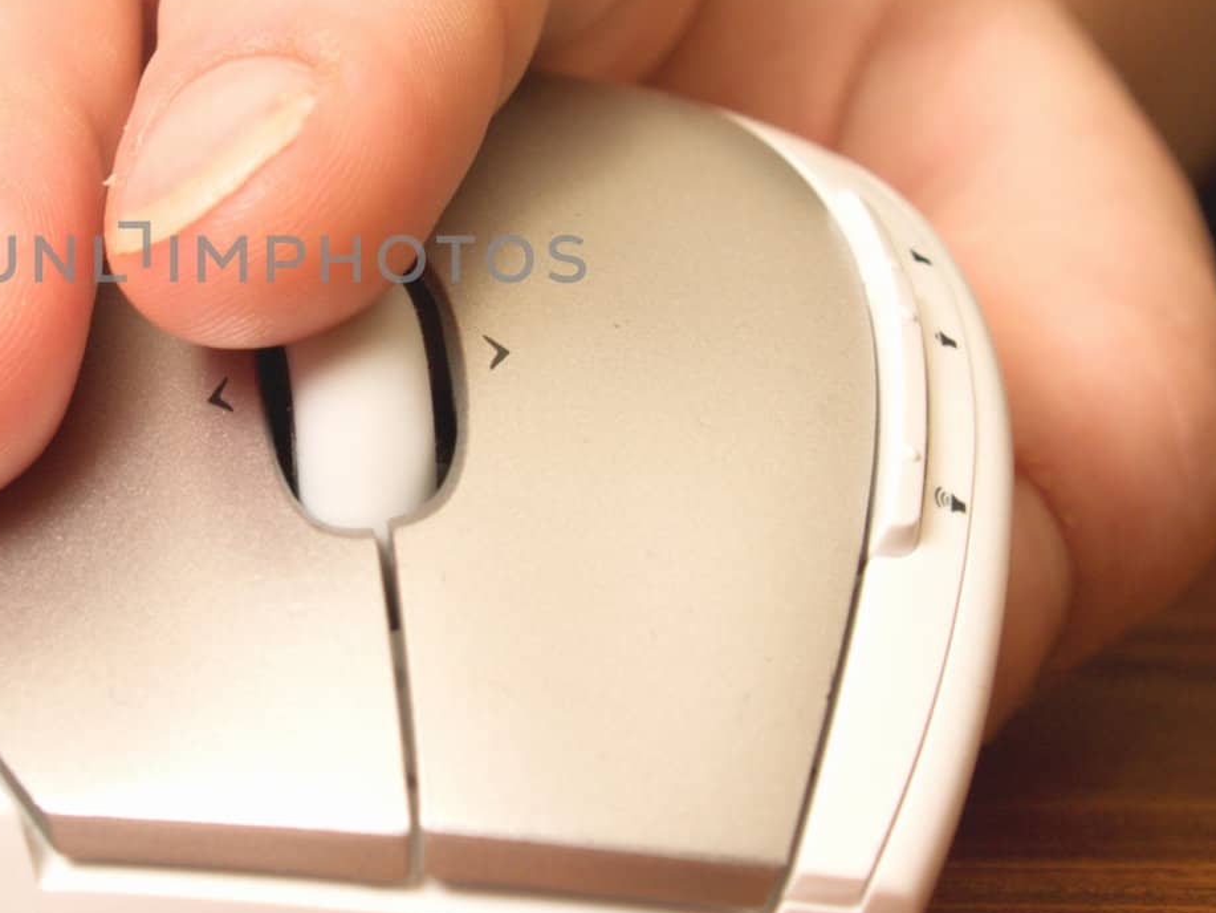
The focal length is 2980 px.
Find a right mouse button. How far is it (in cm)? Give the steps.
Location: (635, 510)
Opposite edges: (610, 897), (661, 101)
Apparent span = √((661 − 610)² + (897 − 101)²) = 798 px
Real span ≈ 4.1 cm
Distance from the camera = focal length × real span / apparent span = 2980 × 4.1 / 798 = 15.3 cm
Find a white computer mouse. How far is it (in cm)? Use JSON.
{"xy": [456, 611], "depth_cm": 14.8}
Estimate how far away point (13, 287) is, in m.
0.150
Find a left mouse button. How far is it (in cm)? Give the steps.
Location: (166, 631)
Opposite edges: (52, 443), (328, 876)
Apparent span = √((328 − 52)² + (876 − 443)²) = 513 px
Real span ≈ 2.6 cm
Distance from the camera = focal length × real span / apparent span = 2980 × 2.6 / 513 = 15.1 cm
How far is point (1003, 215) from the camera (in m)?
0.199
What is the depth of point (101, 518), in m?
0.154
